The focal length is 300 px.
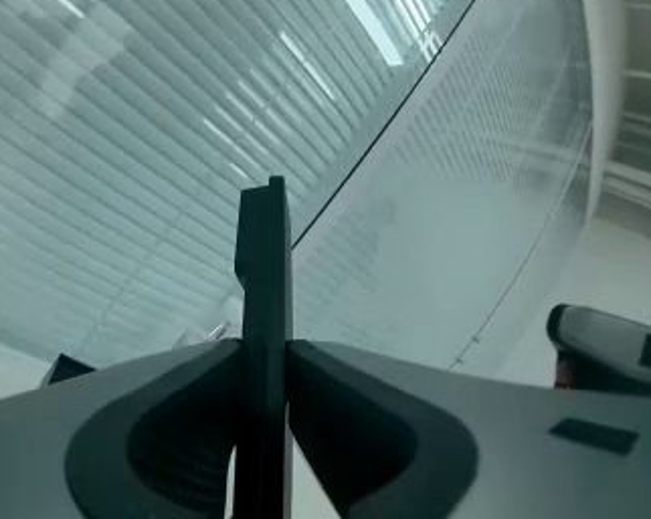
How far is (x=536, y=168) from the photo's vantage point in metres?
0.936

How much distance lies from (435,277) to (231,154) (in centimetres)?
61.8

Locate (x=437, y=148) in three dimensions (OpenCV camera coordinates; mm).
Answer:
(224, -206, 567)

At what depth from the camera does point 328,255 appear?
526 mm

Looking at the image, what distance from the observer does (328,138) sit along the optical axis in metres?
0.416

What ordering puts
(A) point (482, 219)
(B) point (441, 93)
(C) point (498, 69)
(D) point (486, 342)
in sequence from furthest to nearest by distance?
(D) point (486, 342)
(A) point (482, 219)
(C) point (498, 69)
(B) point (441, 93)

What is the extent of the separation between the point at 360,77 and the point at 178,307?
431 millimetres

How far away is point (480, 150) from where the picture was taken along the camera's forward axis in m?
0.666

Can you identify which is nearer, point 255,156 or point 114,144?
point 114,144

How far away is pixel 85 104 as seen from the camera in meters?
0.215

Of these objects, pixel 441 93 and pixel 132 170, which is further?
pixel 441 93

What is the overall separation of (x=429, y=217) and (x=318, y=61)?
41.3cm

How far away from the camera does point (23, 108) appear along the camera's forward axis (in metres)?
0.177

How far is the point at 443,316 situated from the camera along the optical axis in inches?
36.89

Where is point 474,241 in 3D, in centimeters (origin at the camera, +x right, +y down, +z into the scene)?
(40.9, -3.9, 83.6)

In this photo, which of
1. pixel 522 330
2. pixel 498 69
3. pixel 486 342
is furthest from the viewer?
pixel 522 330

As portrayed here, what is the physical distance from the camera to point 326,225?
17.21 inches

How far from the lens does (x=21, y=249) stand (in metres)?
0.243

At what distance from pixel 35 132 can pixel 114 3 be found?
0.156 meters

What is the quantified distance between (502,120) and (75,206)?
2.873ft

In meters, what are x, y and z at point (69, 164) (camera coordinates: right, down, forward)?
(-0.263, -0.090, 0.235)

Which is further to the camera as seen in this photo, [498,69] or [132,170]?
[498,69]

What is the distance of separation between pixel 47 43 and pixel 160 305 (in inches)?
13.99
